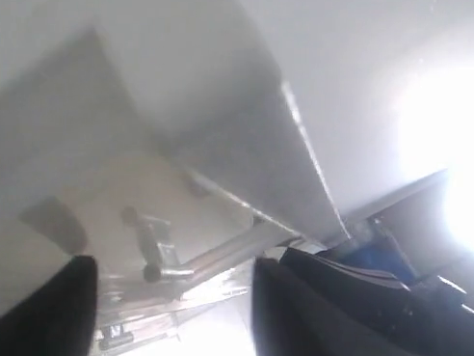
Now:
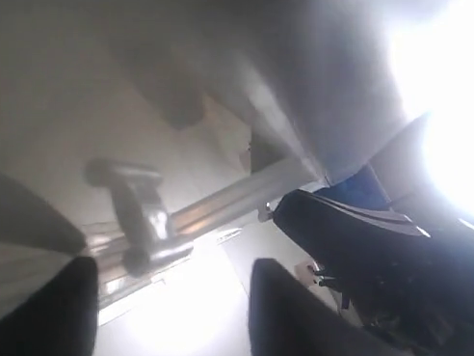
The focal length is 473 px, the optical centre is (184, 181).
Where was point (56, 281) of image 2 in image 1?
on the gripper
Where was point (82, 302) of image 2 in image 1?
on the gripper
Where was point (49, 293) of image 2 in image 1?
on the gripper
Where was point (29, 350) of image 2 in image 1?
on the gripper
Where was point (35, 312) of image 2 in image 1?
on the gripper
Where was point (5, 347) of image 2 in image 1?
on the gripper
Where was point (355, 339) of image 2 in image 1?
on the gripper
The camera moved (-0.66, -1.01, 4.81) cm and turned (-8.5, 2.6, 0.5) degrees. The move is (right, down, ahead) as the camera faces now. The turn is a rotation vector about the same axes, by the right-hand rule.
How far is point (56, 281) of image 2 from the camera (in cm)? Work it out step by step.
In image 1: it moves with the camera, so can't triangulate
Depth by eye ≈ 9.8 cm
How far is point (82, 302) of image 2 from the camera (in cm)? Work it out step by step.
In image 1: it moves with the camera, so can't triangulate
Depth by eye ≈ 11.1 cm
